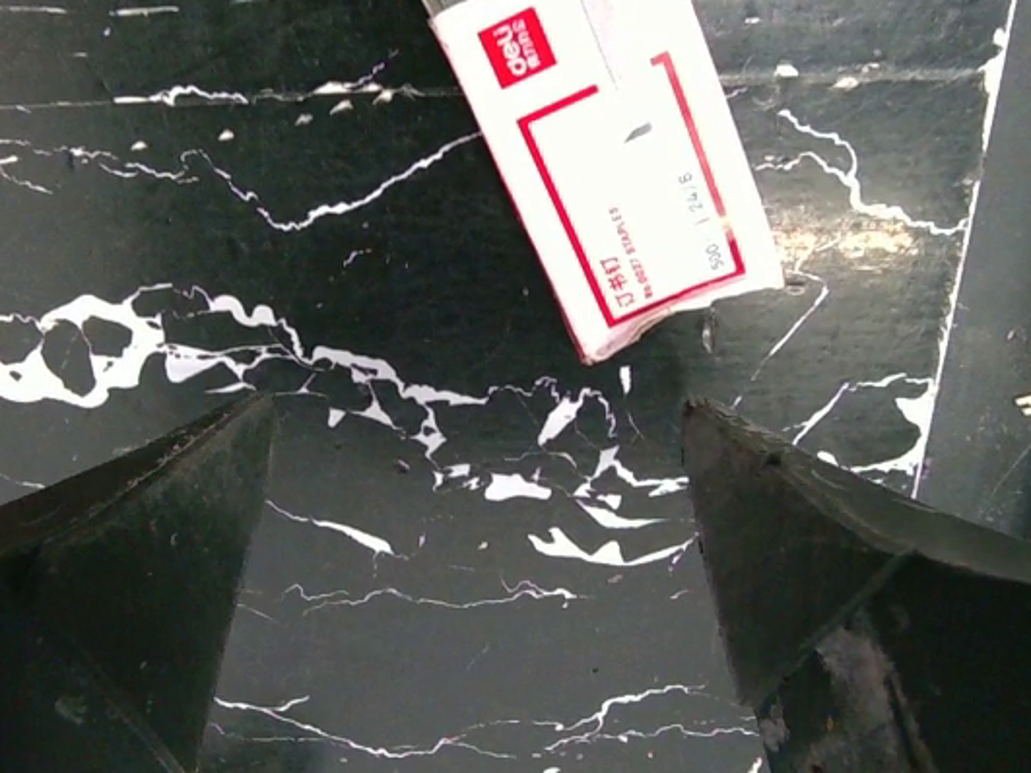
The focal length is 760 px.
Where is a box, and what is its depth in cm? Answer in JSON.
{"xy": [562, 10], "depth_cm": 11.9}
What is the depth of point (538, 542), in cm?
17.4
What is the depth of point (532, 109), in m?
0.13
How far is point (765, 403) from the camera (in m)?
0.16
